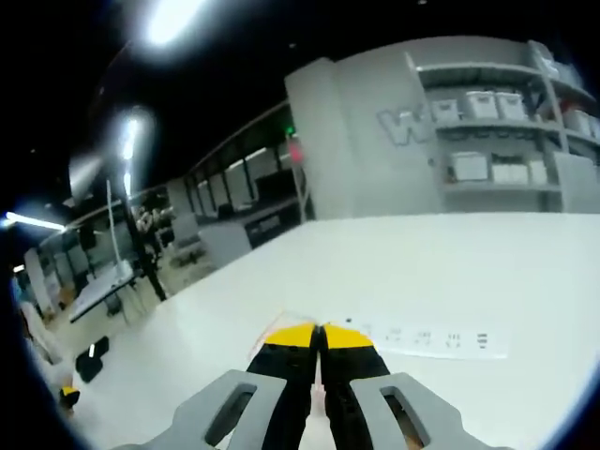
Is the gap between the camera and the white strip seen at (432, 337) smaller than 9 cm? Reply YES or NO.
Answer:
NO
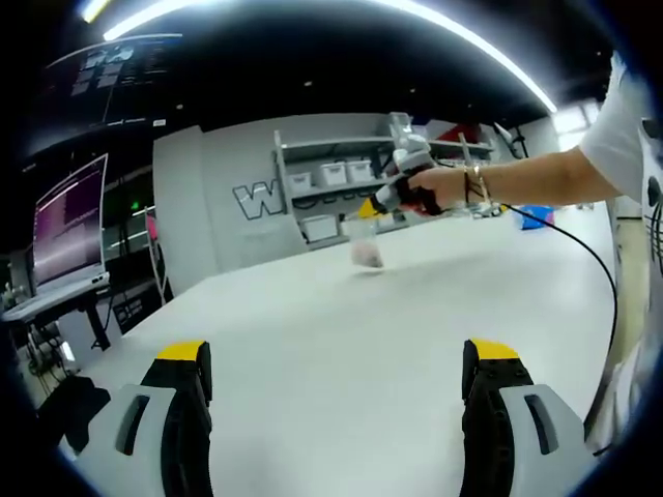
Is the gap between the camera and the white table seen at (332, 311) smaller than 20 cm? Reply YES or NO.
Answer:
NO
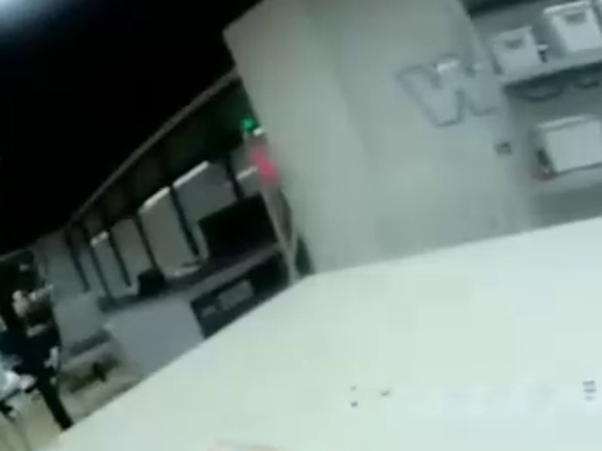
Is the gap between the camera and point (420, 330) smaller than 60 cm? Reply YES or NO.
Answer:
YES
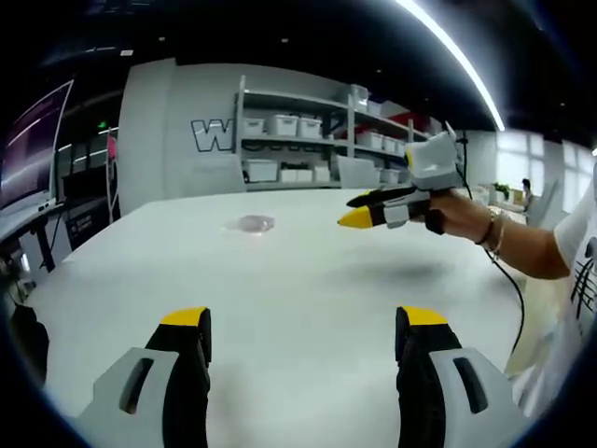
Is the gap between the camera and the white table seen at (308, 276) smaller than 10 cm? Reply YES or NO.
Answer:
NO
